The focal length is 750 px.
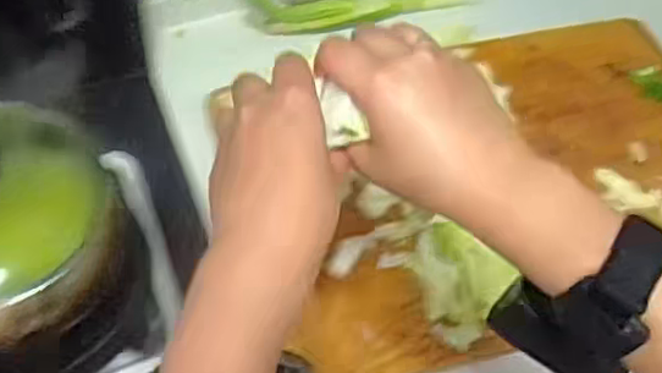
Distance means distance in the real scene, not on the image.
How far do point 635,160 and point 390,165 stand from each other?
0.517m

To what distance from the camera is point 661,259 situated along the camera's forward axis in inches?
12.95

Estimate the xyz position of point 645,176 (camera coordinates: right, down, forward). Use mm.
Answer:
(321, -10, 782)

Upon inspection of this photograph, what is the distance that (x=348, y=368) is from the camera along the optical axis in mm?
698

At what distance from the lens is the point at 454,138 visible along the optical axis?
0.351 meters

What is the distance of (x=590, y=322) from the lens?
33.9cm

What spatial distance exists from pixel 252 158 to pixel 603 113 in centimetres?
59.7

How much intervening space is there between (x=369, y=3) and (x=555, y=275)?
2.154ft

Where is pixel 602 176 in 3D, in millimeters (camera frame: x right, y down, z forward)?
(275, -10, 772)

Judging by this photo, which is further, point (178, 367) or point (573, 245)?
point (573, 245)

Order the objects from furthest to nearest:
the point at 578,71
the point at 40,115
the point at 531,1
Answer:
1. the point at 531,1
2. the point at 578,71
3. the point at 40,115

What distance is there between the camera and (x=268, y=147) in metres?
0.343

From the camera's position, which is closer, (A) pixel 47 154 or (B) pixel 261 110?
(B) pixel 261 110

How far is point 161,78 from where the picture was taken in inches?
34.38

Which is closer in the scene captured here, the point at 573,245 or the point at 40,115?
the point at 573,245

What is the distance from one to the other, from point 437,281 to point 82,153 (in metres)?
0.336

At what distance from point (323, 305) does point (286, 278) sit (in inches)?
15.52

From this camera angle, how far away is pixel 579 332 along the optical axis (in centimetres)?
34.8

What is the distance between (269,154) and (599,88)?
0.610m

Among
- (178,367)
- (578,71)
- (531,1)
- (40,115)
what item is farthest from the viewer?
(531,1)

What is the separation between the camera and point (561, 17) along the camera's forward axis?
1.035 m

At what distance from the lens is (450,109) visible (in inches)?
13.85

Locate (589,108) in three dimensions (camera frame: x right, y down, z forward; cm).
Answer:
(28.4, -8.6, 83.5)
